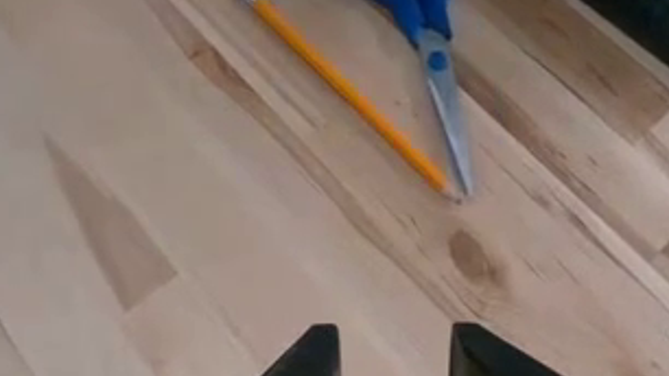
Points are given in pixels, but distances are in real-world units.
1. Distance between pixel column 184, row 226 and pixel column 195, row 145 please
4.7 centimetres
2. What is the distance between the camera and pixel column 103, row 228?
36.6 centimetres
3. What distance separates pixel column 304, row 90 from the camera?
39.9 centimetres
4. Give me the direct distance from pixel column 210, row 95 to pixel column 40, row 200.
10.6 centimetres
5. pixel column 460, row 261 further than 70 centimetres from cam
no
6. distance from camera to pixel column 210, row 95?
39.9 centimetres
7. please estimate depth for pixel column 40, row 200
37.4 centimetres
